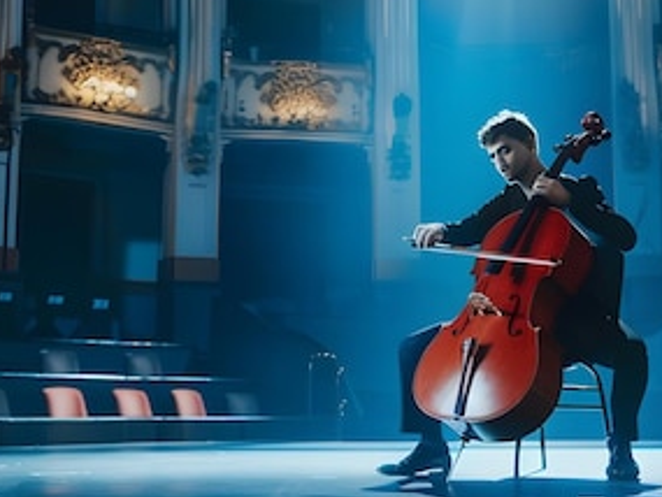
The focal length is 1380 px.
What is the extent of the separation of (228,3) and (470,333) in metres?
16.2

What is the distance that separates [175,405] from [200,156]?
5474 millimetres

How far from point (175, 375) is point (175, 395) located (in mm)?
1805

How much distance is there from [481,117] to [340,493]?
1569 cm

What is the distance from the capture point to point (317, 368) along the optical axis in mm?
15132

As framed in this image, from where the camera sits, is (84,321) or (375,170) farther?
(375,170)

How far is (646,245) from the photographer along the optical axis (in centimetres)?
1820

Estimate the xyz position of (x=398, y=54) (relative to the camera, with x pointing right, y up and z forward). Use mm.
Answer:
(926, 2666, 18874)

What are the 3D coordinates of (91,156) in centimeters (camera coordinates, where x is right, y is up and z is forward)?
(-337, 129, 1932)

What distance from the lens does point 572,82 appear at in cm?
1935

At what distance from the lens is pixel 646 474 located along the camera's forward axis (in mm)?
5706

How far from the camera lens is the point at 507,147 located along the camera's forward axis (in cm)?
507

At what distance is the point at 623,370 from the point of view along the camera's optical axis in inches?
195

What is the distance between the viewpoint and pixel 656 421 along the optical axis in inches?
571

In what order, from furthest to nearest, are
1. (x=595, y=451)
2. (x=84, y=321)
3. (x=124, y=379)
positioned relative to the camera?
(x=84, y=321) → (x=124, y=379) → (x=595, y=451)

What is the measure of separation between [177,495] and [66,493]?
0.43 meters

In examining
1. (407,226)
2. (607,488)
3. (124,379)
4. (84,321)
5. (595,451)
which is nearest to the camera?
(607,488)

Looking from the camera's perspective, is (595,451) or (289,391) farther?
(289,391)

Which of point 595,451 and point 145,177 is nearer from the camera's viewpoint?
point 595,451

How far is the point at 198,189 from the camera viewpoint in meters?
18.1

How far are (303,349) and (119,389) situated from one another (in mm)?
3049

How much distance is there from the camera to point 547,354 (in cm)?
447

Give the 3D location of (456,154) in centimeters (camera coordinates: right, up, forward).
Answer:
(178, 134, 1956)
